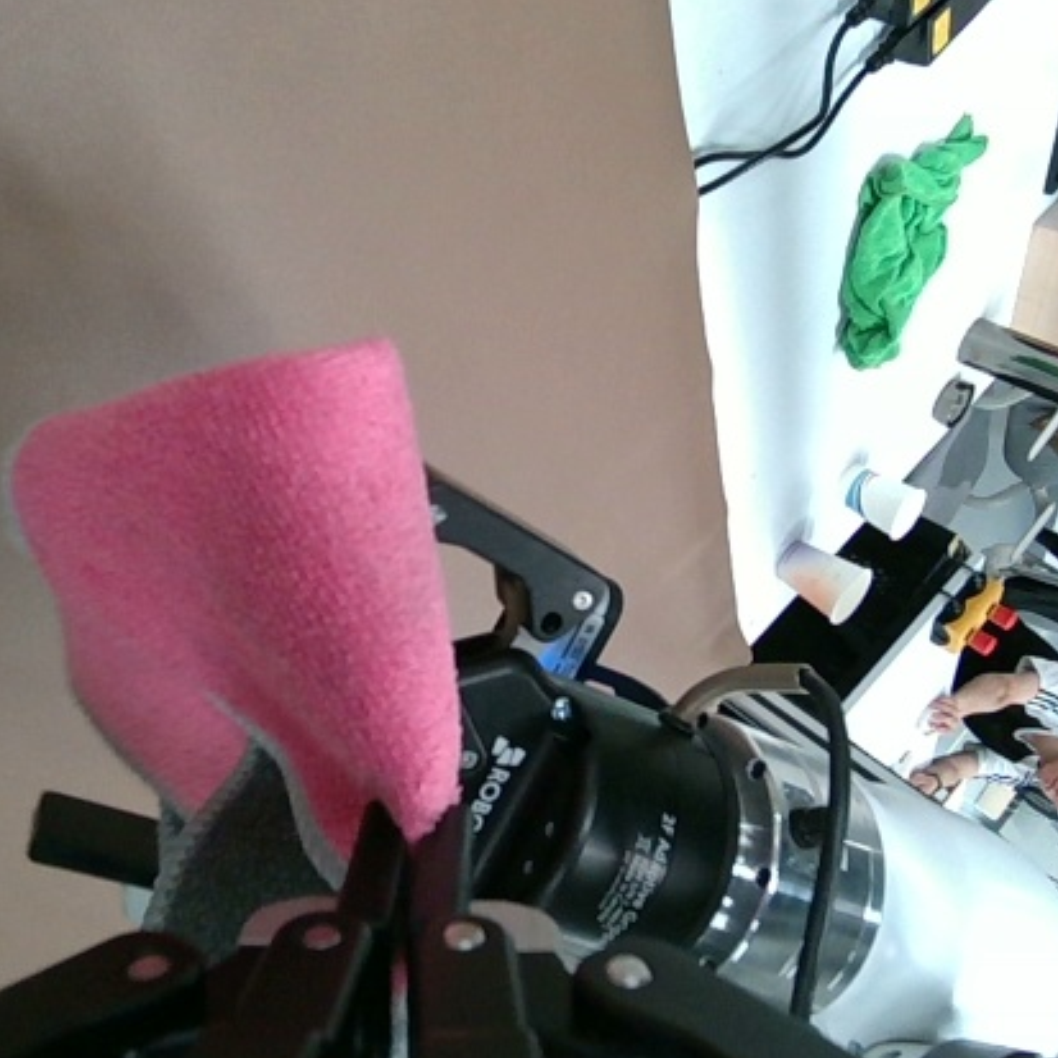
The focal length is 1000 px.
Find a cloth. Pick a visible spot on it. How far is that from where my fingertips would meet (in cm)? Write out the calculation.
Where the fingertips would meet: at (417, 898), depth ~ 16.4 cm
Cloth: at (900, 242), depth ~ 91.5 cm
Ahead = object depth - fingertip depth = 91.5 - 16.4 = 75.1 cm
Right of the fingertips ~ 40.0 cm
Down from the fingertips ~ -32.3 cm
Distance = sqrt(ahead**2 + right**2 + down**2) = sqrt(75.1**2 + 40.0**2 + (-32.3)**2) = 91.0 cm
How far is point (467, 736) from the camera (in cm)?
22.8
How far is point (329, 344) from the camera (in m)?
0.537
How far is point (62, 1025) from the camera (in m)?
0.099
